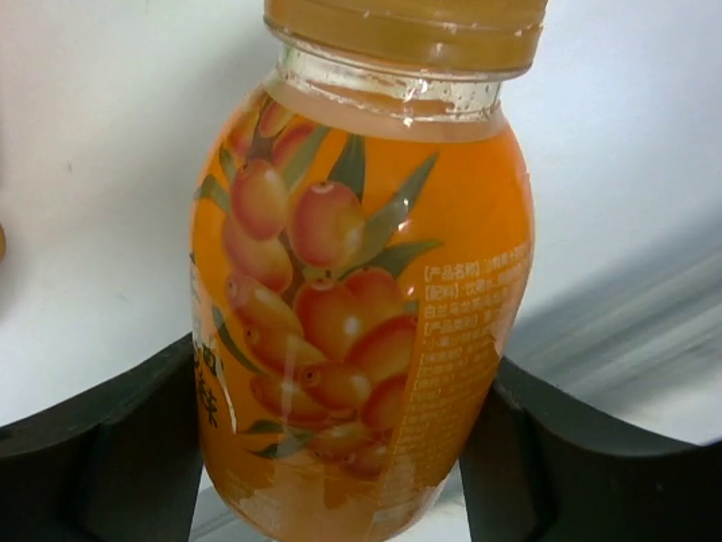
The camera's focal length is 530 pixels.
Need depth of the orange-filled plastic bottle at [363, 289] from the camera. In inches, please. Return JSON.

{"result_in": 3.1}

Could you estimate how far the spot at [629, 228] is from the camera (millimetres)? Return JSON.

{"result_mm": 211}

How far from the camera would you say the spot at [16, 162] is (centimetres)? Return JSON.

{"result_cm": 18.9}

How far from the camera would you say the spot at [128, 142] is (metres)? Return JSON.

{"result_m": 0.188}

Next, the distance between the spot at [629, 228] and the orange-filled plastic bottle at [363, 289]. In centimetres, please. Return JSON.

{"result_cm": 17.1}

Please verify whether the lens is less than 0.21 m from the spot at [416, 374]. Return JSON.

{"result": true}

